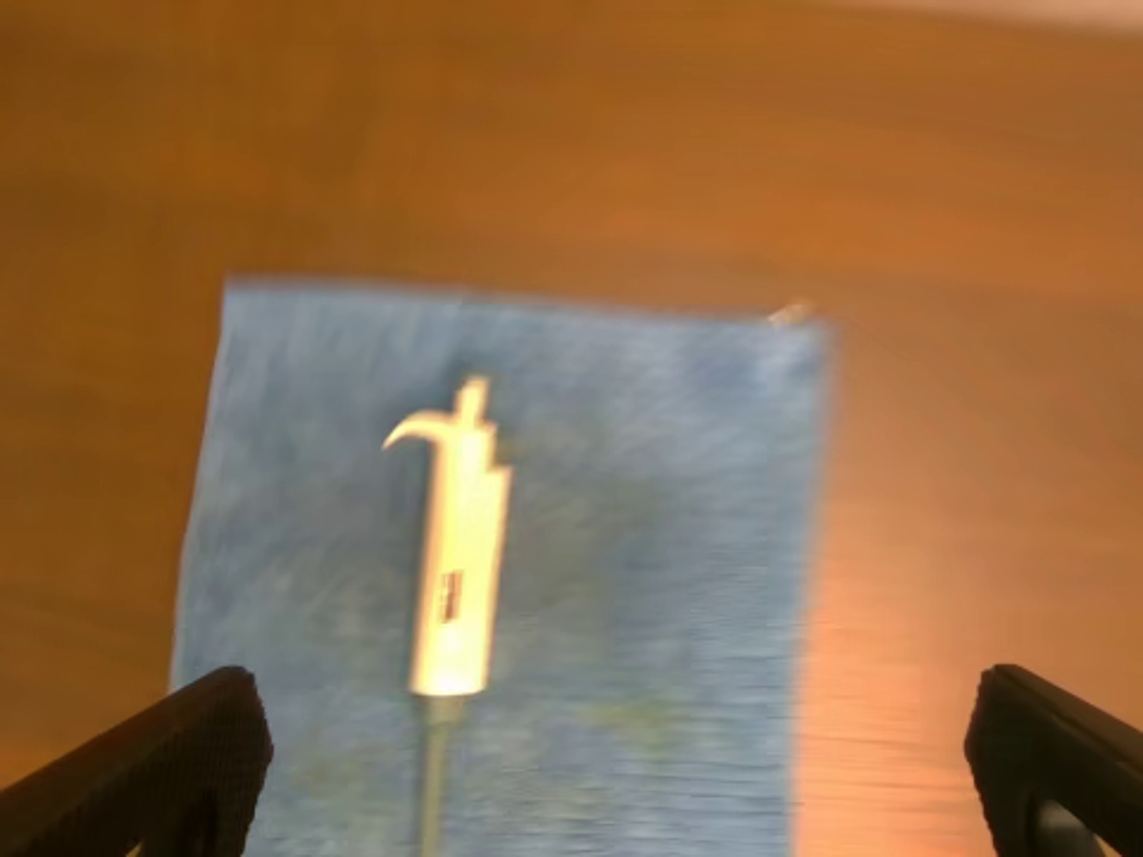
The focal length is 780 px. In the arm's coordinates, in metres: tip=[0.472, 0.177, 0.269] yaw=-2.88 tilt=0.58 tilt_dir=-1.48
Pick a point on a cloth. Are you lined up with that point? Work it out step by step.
Cloth: pixel (653, 408)
Where the gripper would land: (573, 563)
Offset right in the picture ≈ 0.037 m
Offset up in the picture ≈ 0.076 m
Picture right, in the arm's axes = (cos(yaw), sin(yaw)) = (cos(-2.88), sin(-2.88)) = (-0.966, -0.259)
Picture up, in the arm's axes = (-sin(yaw), cos(yaw)) = (0.259, -0.966)
Move = offset right × picture right + offset up × picture up = 0.037 × (-0.966, -0.259) + 0.076 × (0.259, -0.966) = (-0.016, -0.083) m
New position = tip + move = (0.472, 0.177) + (-0.016, -0.083) = (0.456, 0.094) m
Length of the move = √((-0.016)² + (-0.083)²) = 0.085 m
Lined up (within 0.02 m)? 0.085 ≥ 0.02, so no
